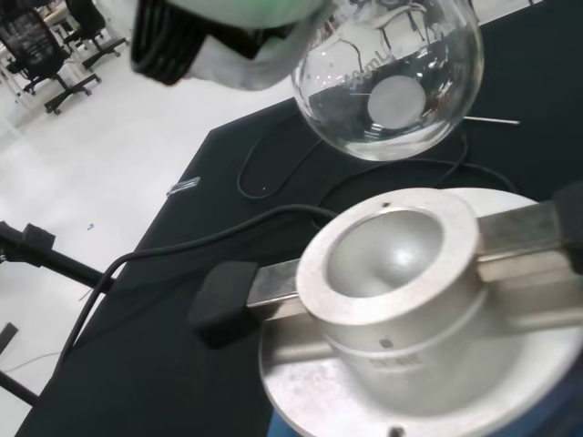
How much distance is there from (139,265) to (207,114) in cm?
312.5

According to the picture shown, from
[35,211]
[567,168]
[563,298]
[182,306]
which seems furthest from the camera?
[35,211]

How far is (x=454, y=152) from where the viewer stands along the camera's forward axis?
0.479 m

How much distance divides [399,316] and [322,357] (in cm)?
5.2

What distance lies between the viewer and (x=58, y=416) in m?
0.453

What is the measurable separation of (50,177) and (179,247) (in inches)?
156.40

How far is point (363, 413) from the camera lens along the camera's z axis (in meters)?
0.203

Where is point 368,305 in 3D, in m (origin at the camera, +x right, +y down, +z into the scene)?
(0.027, 0.032, 0.203)

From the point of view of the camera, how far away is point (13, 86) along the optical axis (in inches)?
252.86

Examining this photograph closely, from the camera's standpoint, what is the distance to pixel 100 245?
277.7 cm

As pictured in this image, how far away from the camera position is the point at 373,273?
237 millimetres

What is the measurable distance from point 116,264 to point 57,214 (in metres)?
3.137

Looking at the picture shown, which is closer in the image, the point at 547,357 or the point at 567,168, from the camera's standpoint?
the point at 547,357

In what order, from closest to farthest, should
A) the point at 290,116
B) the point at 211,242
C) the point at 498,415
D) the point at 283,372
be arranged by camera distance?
the point at 498,415, the point at 283,372, the point at 211,242, the point at 290,116

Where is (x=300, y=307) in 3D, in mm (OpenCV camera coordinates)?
(3, 38, 242)

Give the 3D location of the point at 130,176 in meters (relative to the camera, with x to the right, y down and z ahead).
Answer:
(-0.980, -0.260, 3.349)

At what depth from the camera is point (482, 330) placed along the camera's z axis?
0.672 feet

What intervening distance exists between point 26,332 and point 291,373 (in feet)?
8.417

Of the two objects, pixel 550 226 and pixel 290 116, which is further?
pixel 290 116

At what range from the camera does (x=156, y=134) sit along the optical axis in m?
3.754

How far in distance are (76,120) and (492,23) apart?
499.0cm

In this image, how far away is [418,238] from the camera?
231 mm

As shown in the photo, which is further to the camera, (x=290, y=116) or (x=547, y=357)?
(x=290, y=116)
